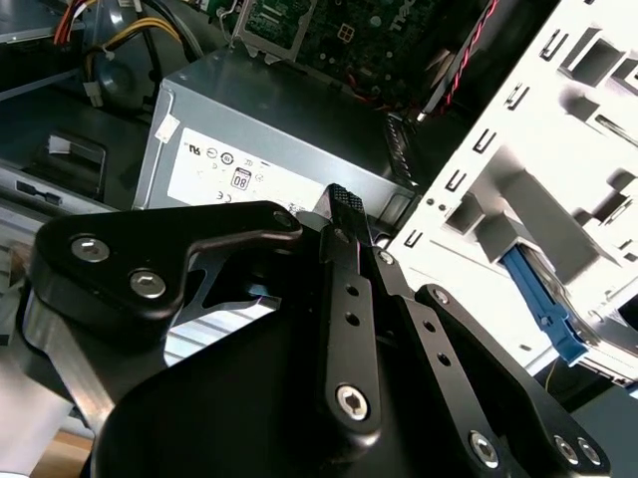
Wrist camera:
The depth of pixel (x=419, y=286) is 0.447 meters.
Pixel (x=48, y=118) has a depth from the camera of 0.303 meters.
In this image, the depth of pixel (x=548, y=183) is roughly 0.368 meters.
Along the camera's viewing axis, pixel (x=388, y=149) is 0.253 meters out.
